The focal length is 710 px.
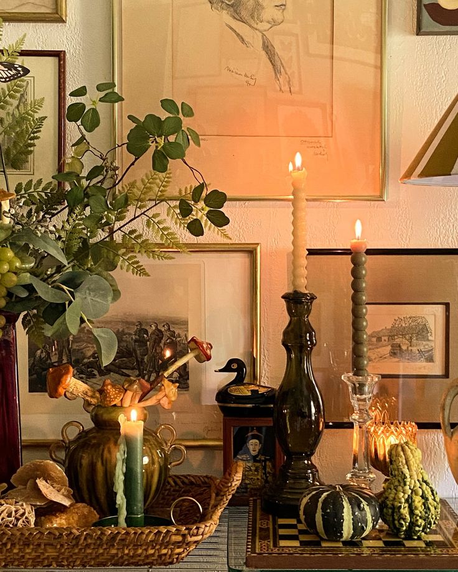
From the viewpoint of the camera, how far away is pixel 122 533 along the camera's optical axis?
0.84m

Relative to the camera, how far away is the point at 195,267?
47.6 inches

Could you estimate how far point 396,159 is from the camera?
3.97ft

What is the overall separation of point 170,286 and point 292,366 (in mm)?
282

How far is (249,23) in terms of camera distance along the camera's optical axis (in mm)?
1196

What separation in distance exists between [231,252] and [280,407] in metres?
0.30

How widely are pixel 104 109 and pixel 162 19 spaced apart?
181 mm

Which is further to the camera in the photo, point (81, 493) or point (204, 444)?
point (204, 444)

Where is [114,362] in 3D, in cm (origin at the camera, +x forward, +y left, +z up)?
(120, 19, -13)

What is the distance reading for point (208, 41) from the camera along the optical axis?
3.92 ft

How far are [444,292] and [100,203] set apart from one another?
1.98ft

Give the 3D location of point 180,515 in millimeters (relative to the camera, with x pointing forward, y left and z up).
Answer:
(1019, 70, -331)

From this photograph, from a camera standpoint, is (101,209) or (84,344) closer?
(101,209)

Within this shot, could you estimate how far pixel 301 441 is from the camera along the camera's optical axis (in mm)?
1017

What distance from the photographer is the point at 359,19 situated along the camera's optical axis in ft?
3.92

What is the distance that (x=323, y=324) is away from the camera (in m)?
1.20

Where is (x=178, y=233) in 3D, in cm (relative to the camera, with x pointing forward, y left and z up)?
(122, 9, 9)

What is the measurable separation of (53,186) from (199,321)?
12.9 inches

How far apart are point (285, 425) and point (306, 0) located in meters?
0.71

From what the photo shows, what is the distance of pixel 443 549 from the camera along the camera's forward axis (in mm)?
875
